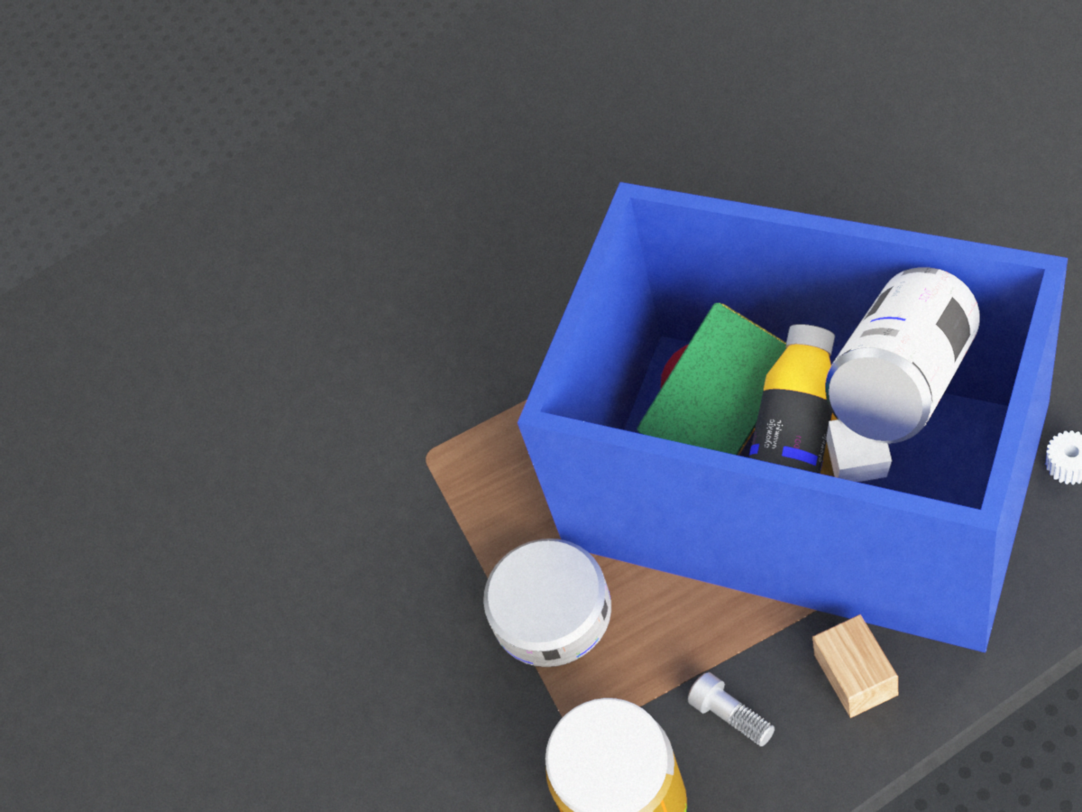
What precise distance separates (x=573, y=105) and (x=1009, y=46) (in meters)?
0.365

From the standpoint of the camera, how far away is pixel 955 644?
1.095 meters

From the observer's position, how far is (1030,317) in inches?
42.69

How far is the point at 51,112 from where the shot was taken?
2.725 m

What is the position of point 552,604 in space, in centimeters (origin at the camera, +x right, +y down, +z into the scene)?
(0.8, 13.5, 112.8)

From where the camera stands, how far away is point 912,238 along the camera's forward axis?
1.069m

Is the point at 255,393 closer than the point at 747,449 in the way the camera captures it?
No

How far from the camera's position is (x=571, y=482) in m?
1.095

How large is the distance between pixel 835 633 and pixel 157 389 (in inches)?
23.09

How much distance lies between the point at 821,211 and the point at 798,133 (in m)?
0.085

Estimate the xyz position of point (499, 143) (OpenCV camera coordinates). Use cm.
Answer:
(-3.6, -22.4, 141.2)

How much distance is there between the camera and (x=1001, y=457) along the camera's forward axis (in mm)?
973

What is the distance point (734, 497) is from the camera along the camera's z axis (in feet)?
3.378

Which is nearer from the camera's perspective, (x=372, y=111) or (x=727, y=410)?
(x=727, y=410)

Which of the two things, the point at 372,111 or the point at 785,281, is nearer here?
the point at 785,281

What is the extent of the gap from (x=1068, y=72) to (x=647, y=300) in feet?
1.361

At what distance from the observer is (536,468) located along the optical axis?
1096 mm
